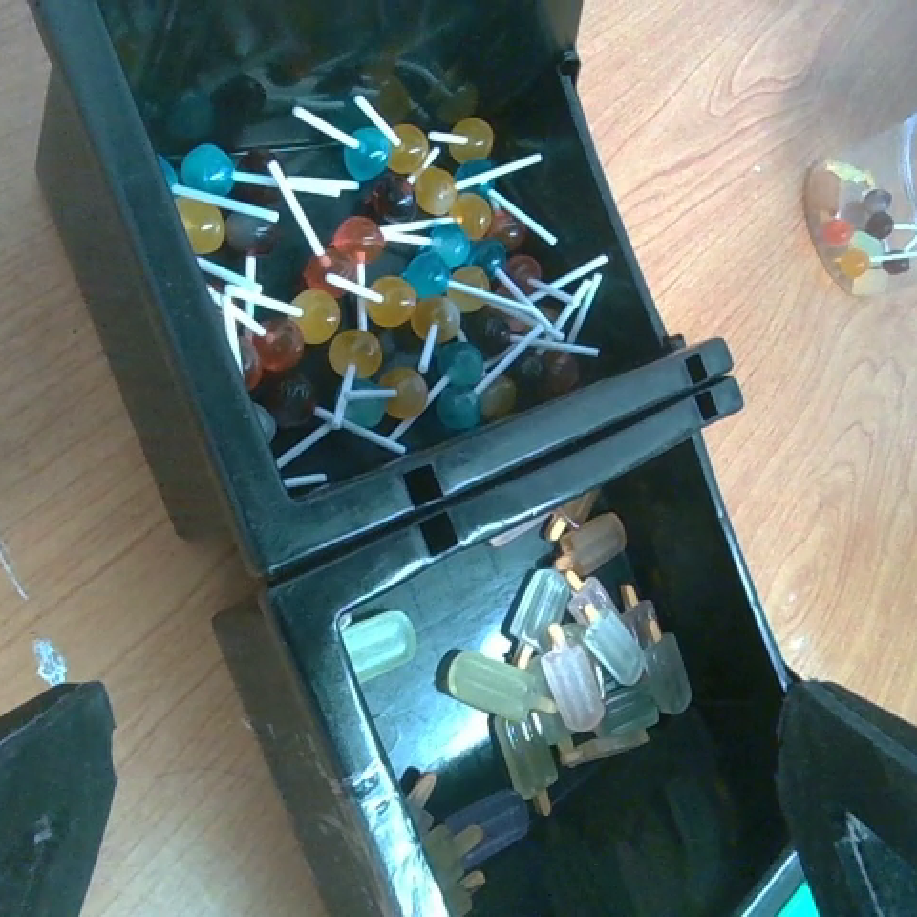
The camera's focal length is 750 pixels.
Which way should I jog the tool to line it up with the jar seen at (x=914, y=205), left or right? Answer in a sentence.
In the photo, the jar seen at (x=914, y=205) is found to the right of the gripper.

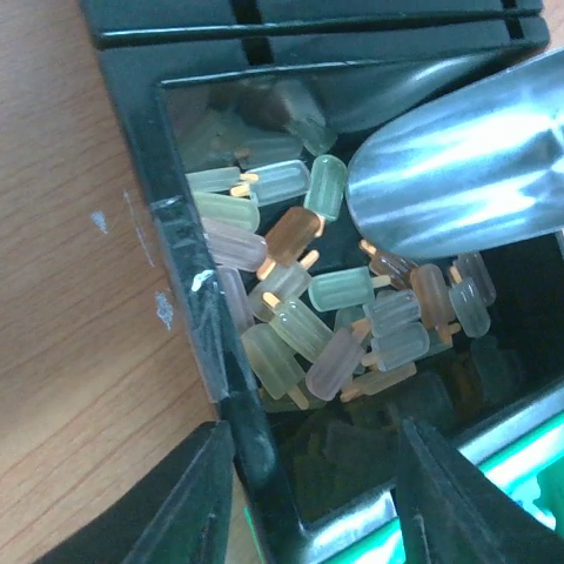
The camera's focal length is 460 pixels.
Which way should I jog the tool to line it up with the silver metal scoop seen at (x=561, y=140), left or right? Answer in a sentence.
In the photo, the silver metal scoop seen at (x=561, y=140) is found to the right of the gripper.

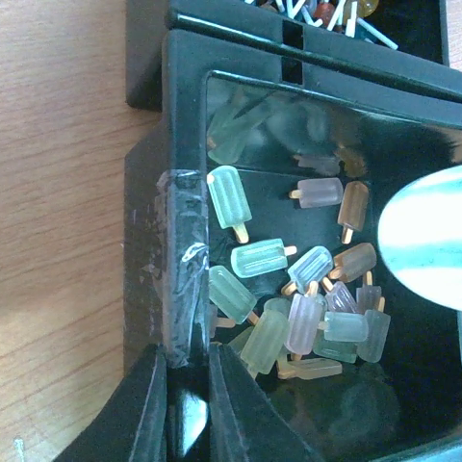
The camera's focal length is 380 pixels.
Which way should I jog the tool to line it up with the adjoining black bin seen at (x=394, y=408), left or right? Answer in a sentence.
In the photo, the adjoining black bin seen at (x=394, y=408) is found to the right of the gripper.

